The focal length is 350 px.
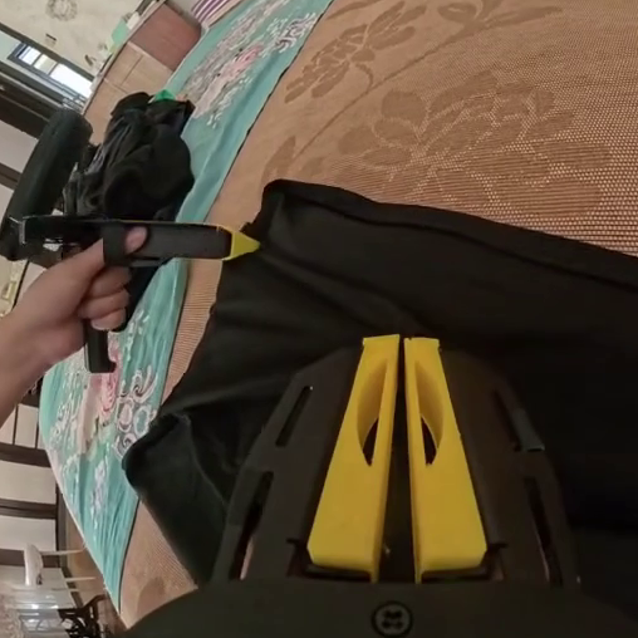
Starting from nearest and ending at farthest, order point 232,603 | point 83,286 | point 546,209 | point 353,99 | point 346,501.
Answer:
point 232,603 → point 346,501 → point 546,209 → point 83,286 → point 353,99

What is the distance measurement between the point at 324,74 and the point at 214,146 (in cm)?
17.6

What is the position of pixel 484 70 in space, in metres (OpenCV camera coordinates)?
(0.112, -0.187, 0.206)

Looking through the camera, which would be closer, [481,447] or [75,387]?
[481,447]

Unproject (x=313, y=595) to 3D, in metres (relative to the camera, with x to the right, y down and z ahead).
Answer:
(-0.003, 0.043, 0.045)

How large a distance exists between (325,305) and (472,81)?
0.646ft

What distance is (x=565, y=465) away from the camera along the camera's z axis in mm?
101

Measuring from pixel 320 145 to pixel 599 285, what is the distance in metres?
0.261

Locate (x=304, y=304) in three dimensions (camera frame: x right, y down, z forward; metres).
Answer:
(-0.009, -0.009, 0.218)

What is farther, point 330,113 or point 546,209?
point 330,113

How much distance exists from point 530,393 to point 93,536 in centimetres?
55.1

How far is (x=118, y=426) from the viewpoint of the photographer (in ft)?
1.272

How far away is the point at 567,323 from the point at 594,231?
5.0cm

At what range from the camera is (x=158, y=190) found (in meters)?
0.473

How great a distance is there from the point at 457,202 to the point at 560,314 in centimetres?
9.0

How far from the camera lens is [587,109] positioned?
0.469ft

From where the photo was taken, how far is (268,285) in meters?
0.247

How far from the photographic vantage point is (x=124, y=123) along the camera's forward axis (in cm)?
69.0

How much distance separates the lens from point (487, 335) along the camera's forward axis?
14.1cm

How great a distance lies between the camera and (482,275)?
0.152m

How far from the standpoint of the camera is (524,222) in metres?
0.152

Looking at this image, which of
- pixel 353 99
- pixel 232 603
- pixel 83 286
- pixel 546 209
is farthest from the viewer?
pixel 353 99

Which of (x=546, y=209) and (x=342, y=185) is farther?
(x=342, y=185)
